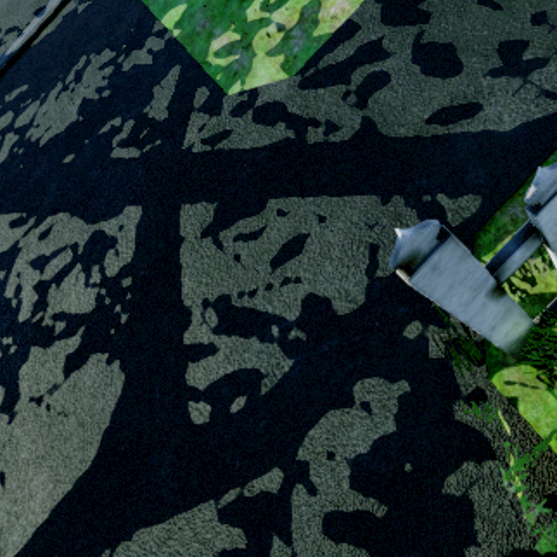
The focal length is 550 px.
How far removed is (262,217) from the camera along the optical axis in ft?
8.14

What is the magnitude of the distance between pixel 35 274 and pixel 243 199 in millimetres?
1441

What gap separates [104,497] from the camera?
8.37ft

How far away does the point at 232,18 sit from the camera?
3.04 meters

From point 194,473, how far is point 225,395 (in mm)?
298

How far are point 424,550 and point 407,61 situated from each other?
5.90ft

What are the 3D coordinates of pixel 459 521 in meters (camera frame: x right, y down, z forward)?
(0.53, 0.68, 1.74)

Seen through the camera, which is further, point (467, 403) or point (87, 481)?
point (87, 481)

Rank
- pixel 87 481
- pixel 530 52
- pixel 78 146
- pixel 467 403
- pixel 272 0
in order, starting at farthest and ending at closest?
pixel 78 146 → pixel 272 0 → pixel 87 481 → pixel 530 52 → pixel 467 403

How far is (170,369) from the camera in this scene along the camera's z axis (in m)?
2.54

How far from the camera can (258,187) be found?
2.54 metres

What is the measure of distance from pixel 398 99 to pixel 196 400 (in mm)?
1503

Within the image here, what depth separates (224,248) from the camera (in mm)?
2555

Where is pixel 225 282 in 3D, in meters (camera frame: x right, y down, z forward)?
(-0.22, -0.01, 2.50)

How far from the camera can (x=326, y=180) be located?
2.34 m

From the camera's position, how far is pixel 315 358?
216cm

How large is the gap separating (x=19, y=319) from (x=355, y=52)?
2301 mm

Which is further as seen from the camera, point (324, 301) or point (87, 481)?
point (87, 481)

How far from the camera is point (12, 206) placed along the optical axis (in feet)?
12.1

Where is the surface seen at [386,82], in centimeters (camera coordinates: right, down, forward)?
(48, -87, 229)

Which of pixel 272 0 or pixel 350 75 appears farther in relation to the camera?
pixel 272 0

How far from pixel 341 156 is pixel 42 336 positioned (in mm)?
1844

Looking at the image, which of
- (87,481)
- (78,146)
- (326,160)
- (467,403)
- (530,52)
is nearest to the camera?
(467,403)
